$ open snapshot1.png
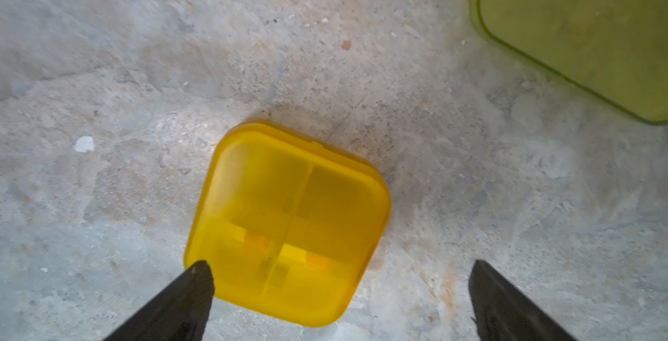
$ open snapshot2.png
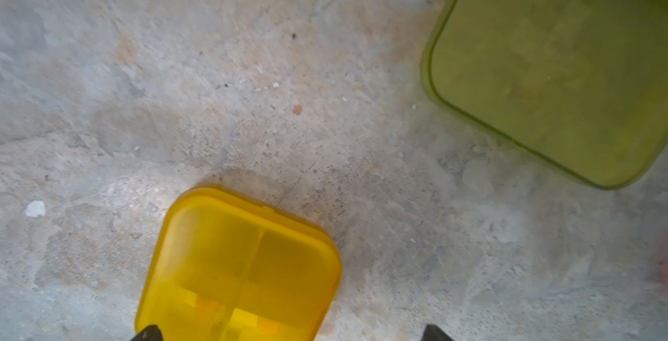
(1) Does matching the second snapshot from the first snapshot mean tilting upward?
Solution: yes
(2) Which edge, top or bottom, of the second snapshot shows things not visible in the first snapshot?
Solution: top
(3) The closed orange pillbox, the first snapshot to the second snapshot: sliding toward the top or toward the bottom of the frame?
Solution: toward the bottom
